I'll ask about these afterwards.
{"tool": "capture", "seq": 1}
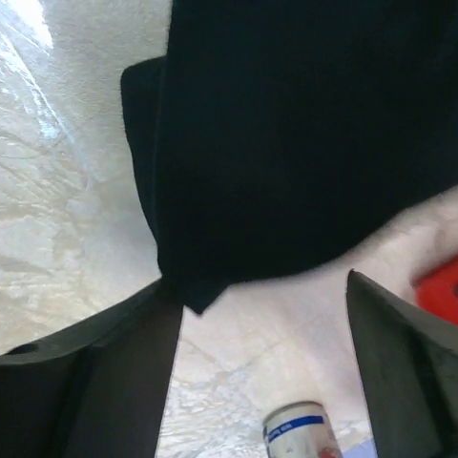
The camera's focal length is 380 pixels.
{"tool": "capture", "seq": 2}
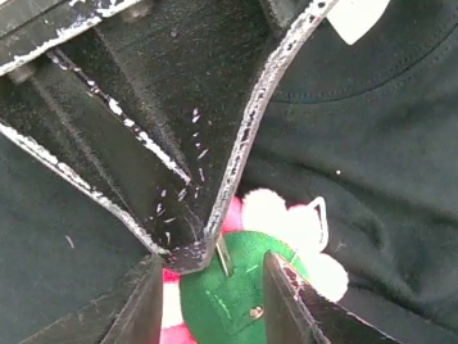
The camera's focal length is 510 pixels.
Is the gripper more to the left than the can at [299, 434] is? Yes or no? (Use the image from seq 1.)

Yes.

